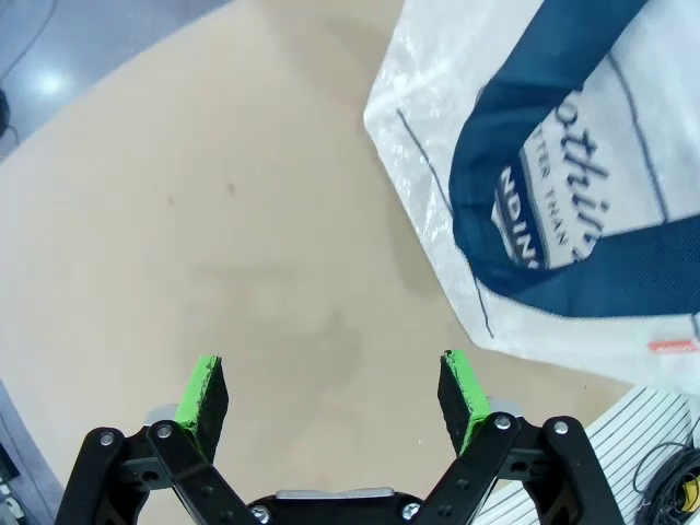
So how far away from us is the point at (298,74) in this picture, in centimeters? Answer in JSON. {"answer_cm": 35.8}
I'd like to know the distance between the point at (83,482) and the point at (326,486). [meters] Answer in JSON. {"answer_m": 0.323}
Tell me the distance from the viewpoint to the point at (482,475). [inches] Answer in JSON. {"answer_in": 3.3}
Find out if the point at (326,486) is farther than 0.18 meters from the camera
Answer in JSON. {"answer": true}
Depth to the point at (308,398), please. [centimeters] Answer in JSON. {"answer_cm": 35.6}
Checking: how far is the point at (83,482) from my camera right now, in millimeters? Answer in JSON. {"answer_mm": 72}
